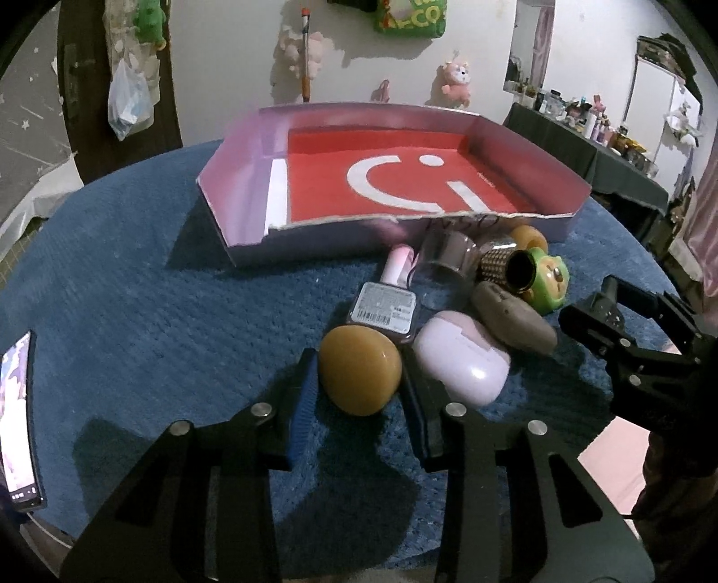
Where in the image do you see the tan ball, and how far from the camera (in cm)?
(359, 375), 9.6 cm

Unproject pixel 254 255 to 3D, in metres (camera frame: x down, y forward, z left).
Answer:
(-0.019, 0.165, 0.064)

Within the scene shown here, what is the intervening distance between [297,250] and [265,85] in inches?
52.64

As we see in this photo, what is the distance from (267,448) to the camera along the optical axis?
6.1 cm

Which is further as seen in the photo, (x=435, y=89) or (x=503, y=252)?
(x=435, y=89)

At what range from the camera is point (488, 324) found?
13.1 centimetres

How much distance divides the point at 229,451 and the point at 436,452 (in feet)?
0.173

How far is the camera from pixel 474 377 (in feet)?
0.360

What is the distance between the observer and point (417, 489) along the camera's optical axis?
9.5 centimetres

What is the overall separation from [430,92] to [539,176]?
1267mm

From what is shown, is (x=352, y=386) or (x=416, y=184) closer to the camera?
(x=352, y=386)

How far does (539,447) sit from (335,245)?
15.2 centimetres

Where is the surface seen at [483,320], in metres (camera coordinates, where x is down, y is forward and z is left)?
(0.018, 0.136, -0.068)

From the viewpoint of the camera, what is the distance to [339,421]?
0.383 ft

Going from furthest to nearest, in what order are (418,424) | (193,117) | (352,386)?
(193,117) → (352,386) → (418,424)

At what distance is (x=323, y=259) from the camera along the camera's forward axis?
18.7 centimetres

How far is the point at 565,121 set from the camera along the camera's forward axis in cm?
101.3

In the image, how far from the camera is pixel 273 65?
0.953m
